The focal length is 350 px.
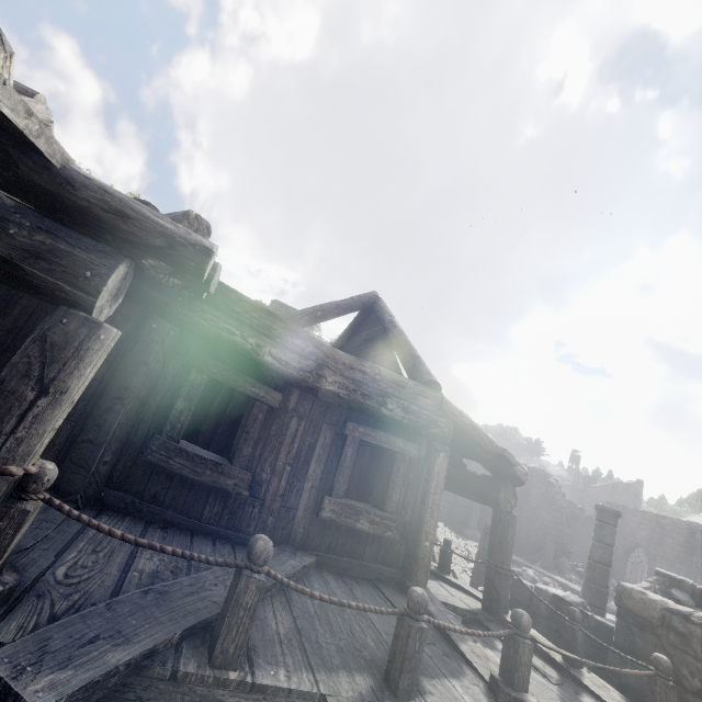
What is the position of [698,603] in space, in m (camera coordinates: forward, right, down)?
(6.09, 6.02, 4.38)

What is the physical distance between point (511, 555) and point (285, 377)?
5238 millimetres

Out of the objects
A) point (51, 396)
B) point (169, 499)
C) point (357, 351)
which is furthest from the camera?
point (357, 351)

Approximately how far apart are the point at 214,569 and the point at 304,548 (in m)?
1.71

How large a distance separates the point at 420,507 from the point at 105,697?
448 cm

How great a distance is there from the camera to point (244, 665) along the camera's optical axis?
96.8 inches

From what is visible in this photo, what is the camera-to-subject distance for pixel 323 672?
2.73m

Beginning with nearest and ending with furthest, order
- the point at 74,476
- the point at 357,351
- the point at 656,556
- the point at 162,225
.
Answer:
the point at 162,225, the point at 74,476, the point at 357,351, the point at 656,556

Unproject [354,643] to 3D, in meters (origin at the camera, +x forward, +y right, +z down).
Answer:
(3.34, 0.04, 2.78)

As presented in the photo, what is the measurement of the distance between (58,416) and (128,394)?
6.72 ft

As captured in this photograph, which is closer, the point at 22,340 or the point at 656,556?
the point at 22,340

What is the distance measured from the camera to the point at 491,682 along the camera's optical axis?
3.54 meters

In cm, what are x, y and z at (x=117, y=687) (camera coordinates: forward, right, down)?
(205, -136, 196)

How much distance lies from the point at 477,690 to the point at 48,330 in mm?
4854

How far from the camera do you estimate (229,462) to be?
4.76m

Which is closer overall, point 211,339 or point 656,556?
point 211,339

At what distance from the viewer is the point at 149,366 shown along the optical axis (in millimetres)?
4359

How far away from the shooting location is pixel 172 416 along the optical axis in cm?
444

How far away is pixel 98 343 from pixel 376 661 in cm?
357

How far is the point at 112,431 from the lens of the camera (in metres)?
4.04

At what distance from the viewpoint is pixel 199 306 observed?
478 cm

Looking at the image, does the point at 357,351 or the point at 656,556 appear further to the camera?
the point at 656,556

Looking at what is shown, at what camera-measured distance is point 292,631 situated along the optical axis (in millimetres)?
3102
